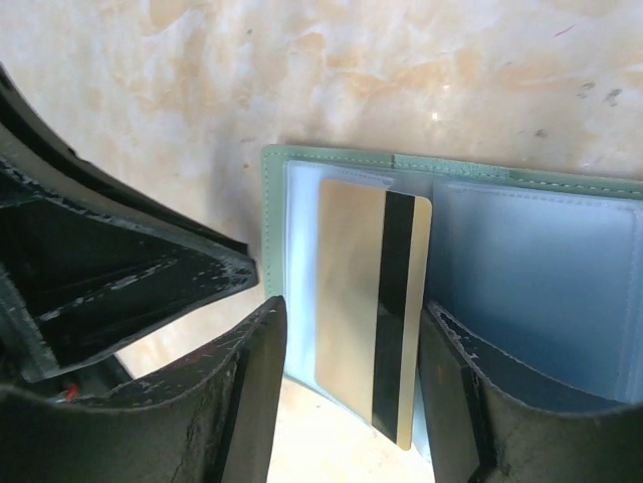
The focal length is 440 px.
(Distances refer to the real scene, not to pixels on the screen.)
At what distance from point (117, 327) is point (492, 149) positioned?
14.7cm

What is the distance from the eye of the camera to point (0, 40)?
1.249 ft

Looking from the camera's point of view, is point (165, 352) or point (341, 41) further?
point (165, 352)

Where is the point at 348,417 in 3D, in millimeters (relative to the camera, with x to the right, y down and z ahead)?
(12, 75, 185)

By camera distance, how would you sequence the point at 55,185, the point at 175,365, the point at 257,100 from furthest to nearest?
the point at 257,100 > the point at 55,185 > the point at 175,365

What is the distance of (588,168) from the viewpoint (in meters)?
0.110

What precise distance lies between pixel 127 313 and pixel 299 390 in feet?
0.272

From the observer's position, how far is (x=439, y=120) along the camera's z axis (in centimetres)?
13.6

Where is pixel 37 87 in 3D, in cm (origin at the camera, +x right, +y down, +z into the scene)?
(-21.3, -11.6, 34.7)

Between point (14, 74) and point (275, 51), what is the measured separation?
0.305m

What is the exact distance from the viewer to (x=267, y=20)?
0.179m

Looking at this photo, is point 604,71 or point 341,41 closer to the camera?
point 604,71

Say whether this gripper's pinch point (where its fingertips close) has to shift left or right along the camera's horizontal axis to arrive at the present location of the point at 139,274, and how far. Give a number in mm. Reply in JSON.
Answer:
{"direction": "left", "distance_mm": 77}

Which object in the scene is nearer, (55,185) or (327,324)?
(55,185)

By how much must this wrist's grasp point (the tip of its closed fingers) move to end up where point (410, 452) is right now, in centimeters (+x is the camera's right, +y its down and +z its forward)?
(2.4, 6.1, 1.8)

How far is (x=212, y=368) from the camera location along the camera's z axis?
86 millimetres

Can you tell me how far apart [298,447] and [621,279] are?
0.547 ft

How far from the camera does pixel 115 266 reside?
0.162 m

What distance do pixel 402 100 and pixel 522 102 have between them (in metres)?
0.040

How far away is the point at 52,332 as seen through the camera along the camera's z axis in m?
0.155

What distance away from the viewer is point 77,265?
0.155 metres

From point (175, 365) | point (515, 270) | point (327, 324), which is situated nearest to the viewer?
point (175, 365)

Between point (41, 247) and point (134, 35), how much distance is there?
153 mm

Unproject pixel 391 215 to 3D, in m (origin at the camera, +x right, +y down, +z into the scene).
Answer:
(0.021, -0.008, 0.130)

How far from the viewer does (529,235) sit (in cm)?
11.2

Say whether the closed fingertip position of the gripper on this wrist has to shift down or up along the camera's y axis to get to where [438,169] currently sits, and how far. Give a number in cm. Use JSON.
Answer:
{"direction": "up", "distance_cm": 4.5}

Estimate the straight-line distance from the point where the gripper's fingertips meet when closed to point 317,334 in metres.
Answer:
0.028
